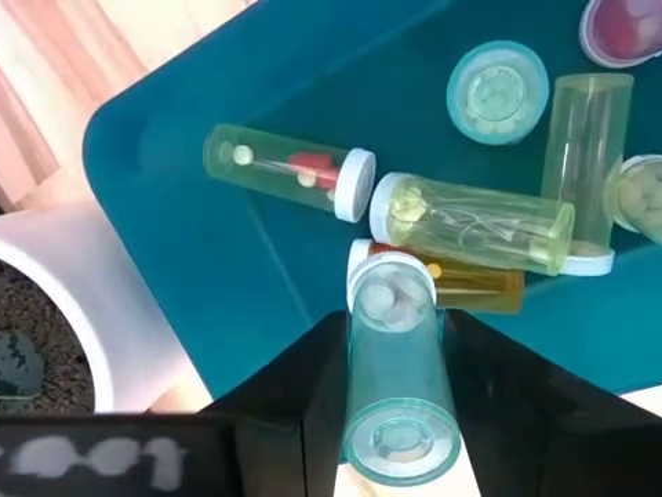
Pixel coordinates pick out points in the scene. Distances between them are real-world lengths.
The straight-line distance between the spot at pixel (341, 276) and the spot at pixel (516, 470) is five inches.
The spot at pixel (606, 376) has a depth from the camera of four inches.
Between the spot at pixel (385, 341) and the spot at pixel (253, 307), the one lying at greater depth is the spot at pixel (253, 307).
Looking through the camera, the spot at pixel (341, 276) is about seven inches away.
